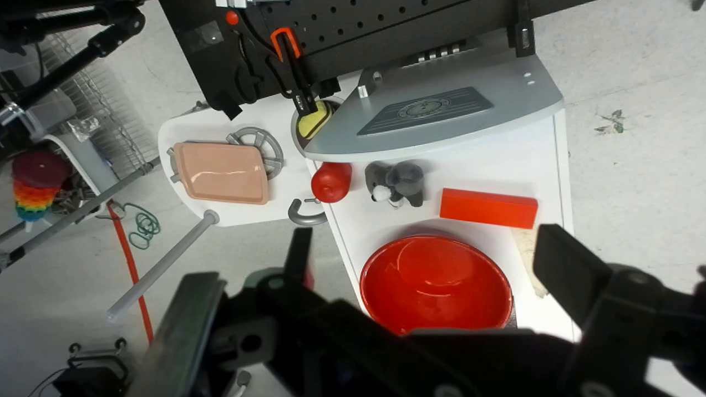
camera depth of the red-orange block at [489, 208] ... 0.406 m
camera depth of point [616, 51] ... 1.003 m
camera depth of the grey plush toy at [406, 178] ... 0.389 m
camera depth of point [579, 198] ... 1.216 m
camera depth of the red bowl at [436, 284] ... 0.490 m
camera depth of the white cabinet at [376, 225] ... 0.467 m
